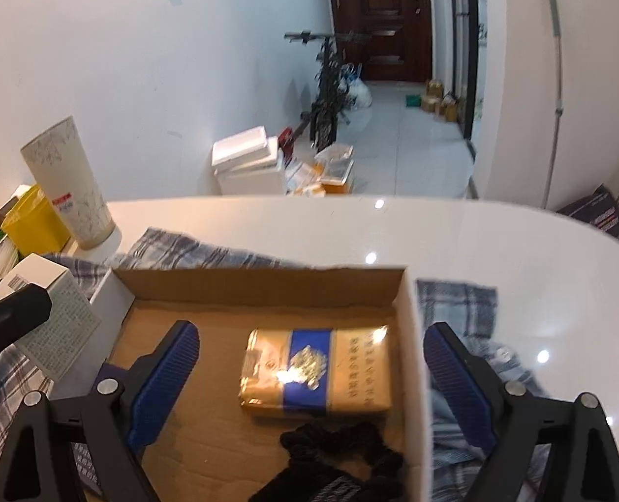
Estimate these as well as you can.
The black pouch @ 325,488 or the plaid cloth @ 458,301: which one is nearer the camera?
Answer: The black pouch.
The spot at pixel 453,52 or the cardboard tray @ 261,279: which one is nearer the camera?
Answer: The cardboard tray @ 261,279.
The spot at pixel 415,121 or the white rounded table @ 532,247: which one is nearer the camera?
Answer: The white rounded table @ 532,247.
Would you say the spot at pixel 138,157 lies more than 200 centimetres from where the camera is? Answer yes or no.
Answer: No.
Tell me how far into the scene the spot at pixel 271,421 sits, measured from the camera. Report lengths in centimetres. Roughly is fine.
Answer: About 16 centimetres.
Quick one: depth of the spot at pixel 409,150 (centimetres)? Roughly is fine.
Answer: About 200 centimetres.
